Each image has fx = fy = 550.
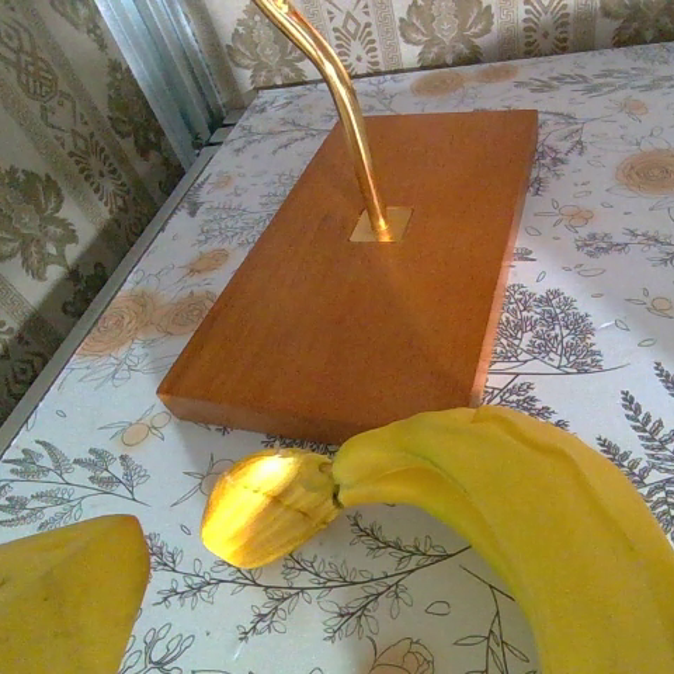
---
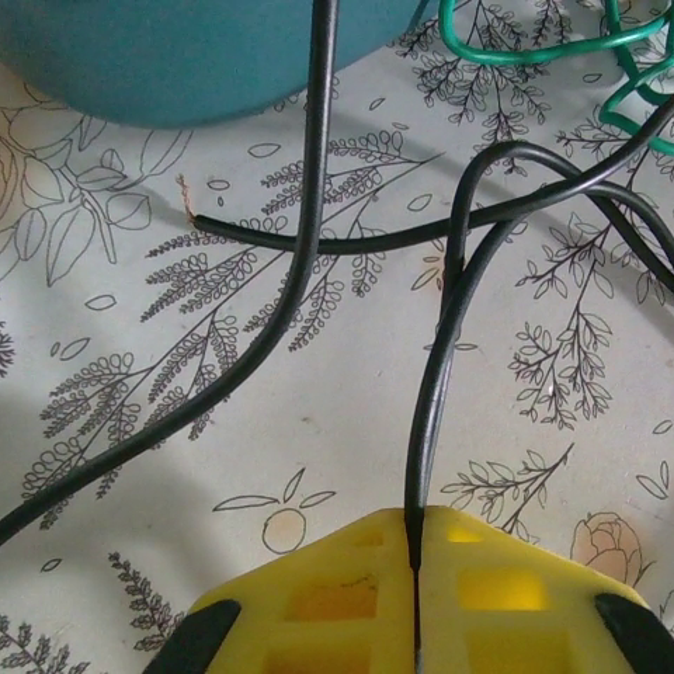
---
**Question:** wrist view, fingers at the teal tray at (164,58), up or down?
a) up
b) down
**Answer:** a

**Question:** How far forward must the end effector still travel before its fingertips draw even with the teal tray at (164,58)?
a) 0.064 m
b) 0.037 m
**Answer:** b

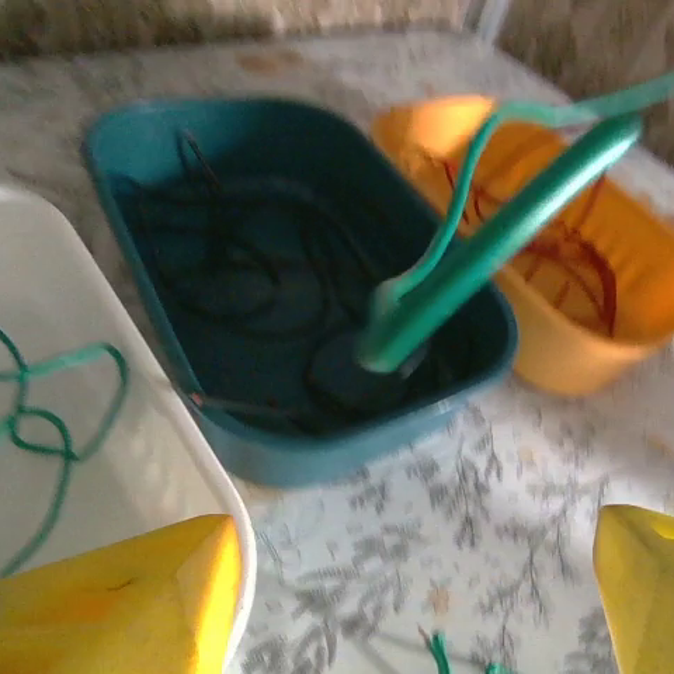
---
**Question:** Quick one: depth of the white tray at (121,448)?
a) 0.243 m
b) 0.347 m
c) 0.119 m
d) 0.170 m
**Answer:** a

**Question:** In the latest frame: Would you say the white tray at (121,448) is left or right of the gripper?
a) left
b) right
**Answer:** a

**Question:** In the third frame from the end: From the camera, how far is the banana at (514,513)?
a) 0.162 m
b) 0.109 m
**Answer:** b

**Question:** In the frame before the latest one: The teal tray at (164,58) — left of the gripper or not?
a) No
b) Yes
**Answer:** b

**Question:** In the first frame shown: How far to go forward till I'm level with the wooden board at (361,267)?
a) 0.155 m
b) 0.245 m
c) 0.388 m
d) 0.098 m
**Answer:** a

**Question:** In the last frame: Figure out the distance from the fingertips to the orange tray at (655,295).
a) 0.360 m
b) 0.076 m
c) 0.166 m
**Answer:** a

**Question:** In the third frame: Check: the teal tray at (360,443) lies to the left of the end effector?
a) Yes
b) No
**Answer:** a

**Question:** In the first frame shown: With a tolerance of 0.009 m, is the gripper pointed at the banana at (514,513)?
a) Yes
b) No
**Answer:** b

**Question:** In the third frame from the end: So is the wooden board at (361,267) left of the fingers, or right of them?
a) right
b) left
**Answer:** b

